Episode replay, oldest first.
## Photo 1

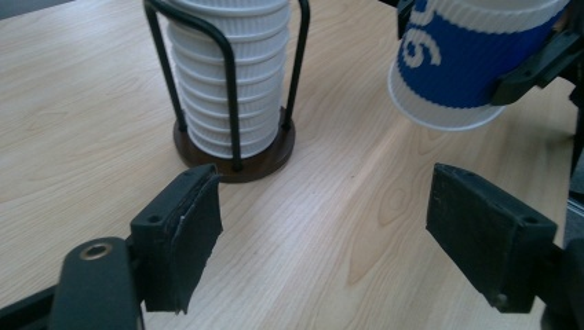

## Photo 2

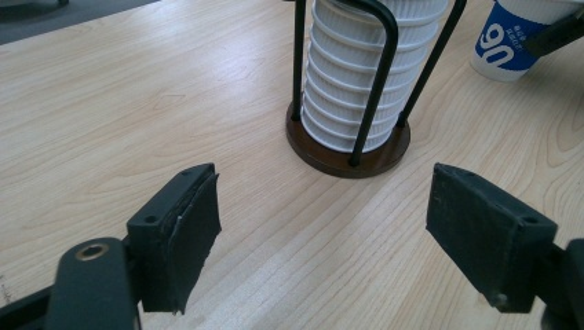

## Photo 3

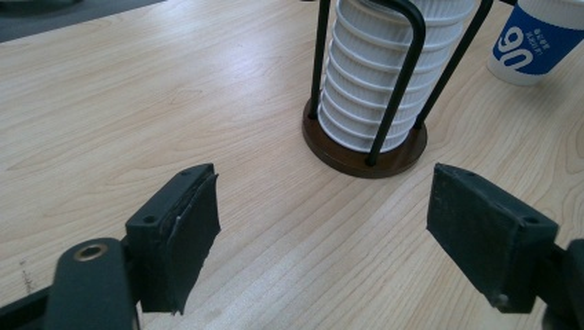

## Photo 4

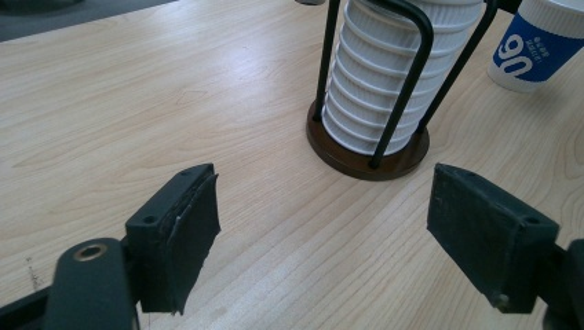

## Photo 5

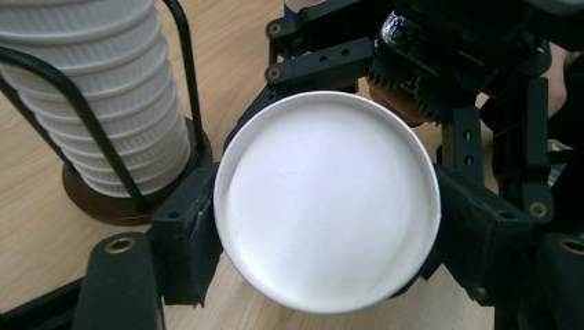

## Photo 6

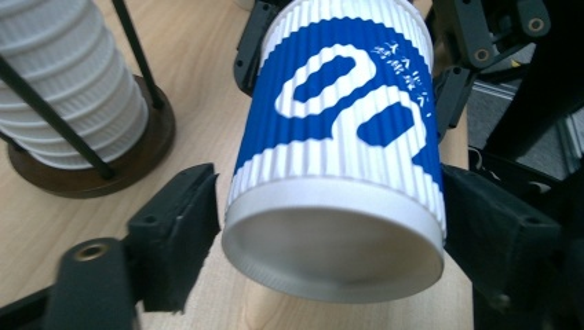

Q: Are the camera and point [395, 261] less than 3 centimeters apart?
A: no
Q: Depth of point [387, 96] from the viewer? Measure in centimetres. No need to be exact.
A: approximately 7 centimeters
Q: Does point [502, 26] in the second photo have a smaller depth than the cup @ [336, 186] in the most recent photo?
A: no
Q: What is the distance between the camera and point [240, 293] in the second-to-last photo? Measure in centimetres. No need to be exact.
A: approximately 19 centimeters
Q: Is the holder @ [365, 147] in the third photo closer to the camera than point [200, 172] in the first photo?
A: no
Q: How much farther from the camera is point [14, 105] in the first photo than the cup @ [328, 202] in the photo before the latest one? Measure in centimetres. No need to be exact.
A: 19 centimeters
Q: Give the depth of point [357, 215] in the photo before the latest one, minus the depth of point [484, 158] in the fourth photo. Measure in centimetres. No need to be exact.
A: -19 centimeters
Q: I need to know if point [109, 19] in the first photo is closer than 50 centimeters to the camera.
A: yes
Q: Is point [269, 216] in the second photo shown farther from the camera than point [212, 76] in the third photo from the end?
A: no
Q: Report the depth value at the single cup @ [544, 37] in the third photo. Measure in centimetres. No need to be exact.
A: approximately 28 centimeters
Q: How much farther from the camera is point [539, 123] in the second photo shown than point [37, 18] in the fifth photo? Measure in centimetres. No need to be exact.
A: 18 centimeters
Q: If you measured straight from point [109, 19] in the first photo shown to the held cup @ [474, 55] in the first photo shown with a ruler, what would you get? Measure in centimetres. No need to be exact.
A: approximately 40 centimeters
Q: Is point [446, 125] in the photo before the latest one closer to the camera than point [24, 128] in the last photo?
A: yes
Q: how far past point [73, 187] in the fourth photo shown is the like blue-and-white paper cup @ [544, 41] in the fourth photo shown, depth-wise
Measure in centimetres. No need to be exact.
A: approximately 8 centimeters
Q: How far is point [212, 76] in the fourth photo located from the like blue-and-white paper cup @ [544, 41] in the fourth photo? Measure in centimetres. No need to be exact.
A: approximately 33 centimeters
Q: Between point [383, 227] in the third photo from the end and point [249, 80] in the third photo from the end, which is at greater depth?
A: point [249, 80] in the third photo from the end
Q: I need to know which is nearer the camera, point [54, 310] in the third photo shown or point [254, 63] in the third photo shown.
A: point [54, 310] in the third photo shown
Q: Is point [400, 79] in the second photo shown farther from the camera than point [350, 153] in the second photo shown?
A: no
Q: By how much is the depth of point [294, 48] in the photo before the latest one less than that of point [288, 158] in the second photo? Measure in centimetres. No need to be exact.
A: 10 centimeters
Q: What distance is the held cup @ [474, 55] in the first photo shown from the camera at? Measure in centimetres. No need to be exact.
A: approximately 15 centimeters
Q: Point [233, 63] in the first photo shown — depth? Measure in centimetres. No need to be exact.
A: approximately 16 centimeters
